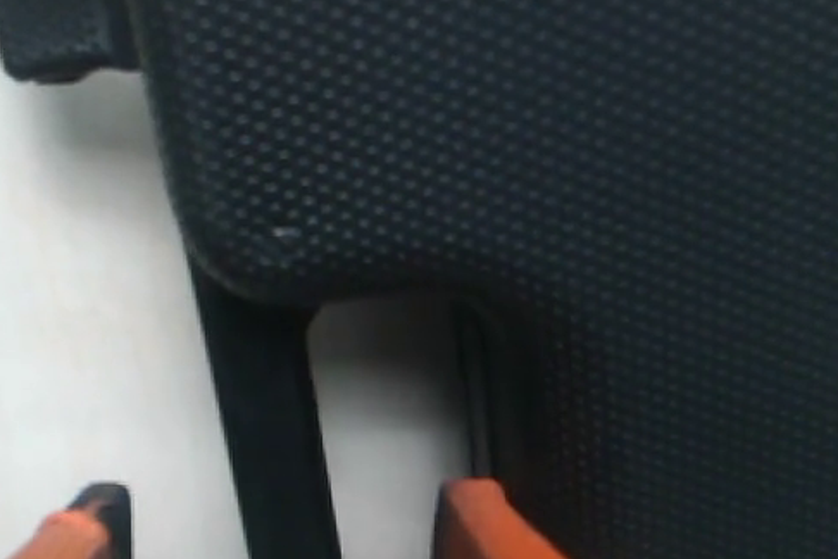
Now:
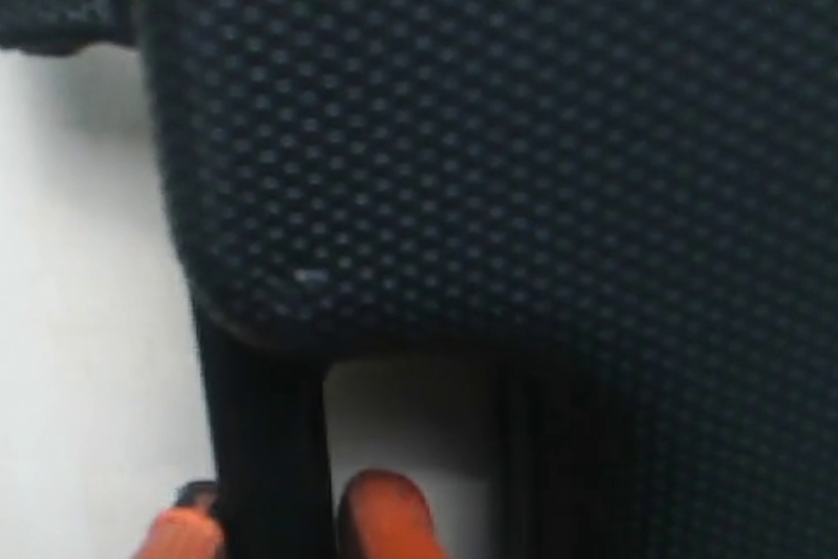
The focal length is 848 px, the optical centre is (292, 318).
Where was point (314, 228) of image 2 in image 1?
[286, 194]
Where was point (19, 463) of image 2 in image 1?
[24, 452]
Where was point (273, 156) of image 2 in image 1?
[250, 138]
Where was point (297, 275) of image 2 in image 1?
[275, 232]
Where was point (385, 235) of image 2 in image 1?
[343, 195]
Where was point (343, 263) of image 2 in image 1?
[311, 220]
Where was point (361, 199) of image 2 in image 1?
[322, 167]
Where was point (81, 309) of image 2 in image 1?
[78, 308]
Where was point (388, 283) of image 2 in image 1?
[348, 234]
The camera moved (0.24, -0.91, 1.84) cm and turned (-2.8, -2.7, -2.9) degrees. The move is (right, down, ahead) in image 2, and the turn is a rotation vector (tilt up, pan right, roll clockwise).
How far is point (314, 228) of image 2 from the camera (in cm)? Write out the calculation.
Match in image 1: (286, 194)
Lens distortion: small
Corrected for the turn = (286, 194) rotated by (2.8, 2.7, 2.9) degrees = (333, 152)
Shift in y = 152 − 228 = -76 px
Pixels from centre = 152 − 318 = -166 px
Depth = (focal length × move down − pixels from centre × move ahead) ÷ shift = (848 × (-0.91) − (-166) × 1.84) ÷ (-76) = (-771.68 − (-305.44)) ÷ (-76) = -466.24 ÷ (-76) = 6.1 cm
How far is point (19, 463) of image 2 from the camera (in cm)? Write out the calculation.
Match in image 1: (24, 452)
Lens distortion: small
Corrected for the turn = (24, 452) rotated by (2.8, 2.7, 2.9) degrees = (64, 396)
Shift in y = 396 − 463 = -67 px
Pixels from centre = 396 − 318 = 78 px
Depth = (focal length × move down − pixels from centre × move ahead) ÷ shift = (848 × (-0.91) − 78 × 1.84) ÷ (-67) = (-771.68 − 143.52) ÷ (-67) = -915.2 ÷ (-67) = 13.7 cm
